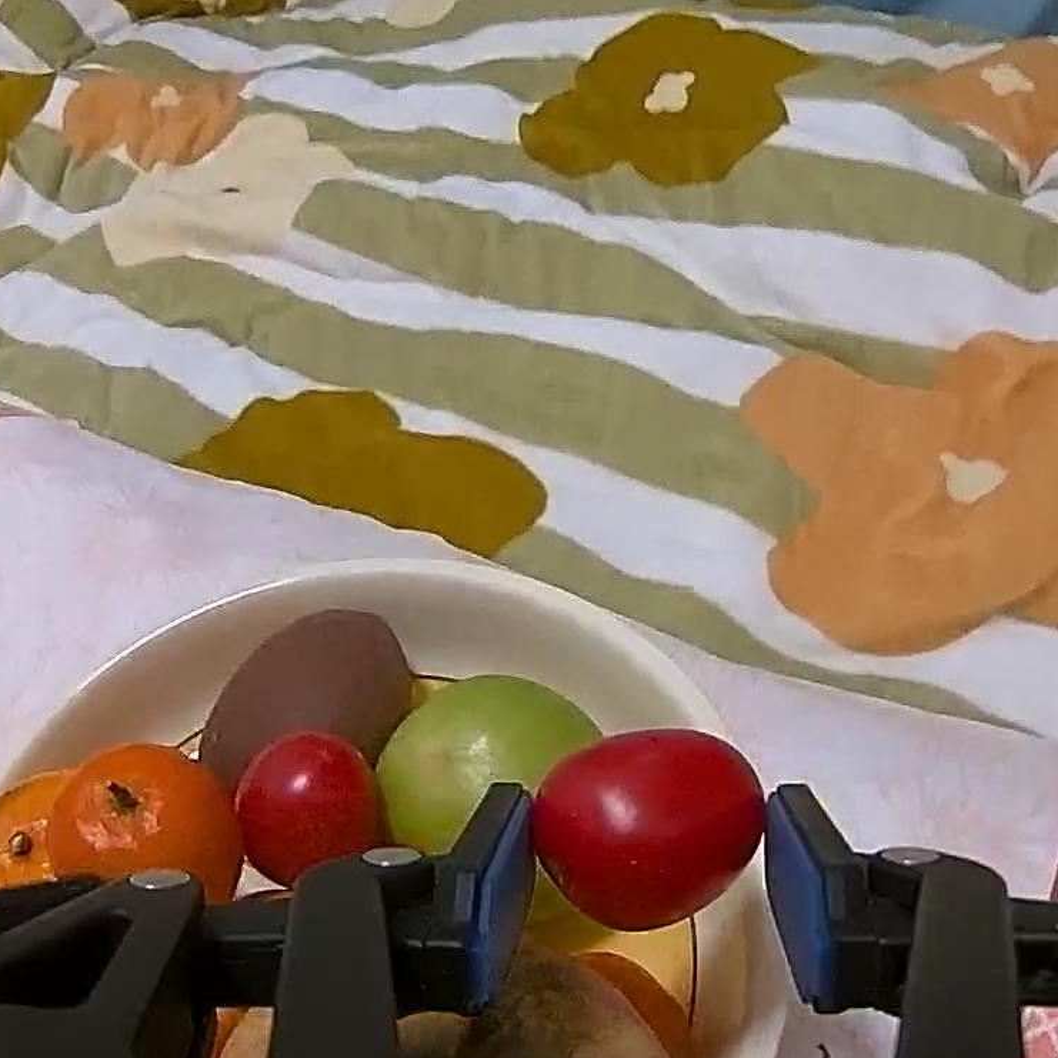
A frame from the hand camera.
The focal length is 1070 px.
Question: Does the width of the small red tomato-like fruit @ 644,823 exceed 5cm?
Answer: No.

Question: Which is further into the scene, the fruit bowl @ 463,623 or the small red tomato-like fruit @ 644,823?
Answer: It's the fruit bowl.

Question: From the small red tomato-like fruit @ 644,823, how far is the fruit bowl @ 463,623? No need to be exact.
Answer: roughly 5in

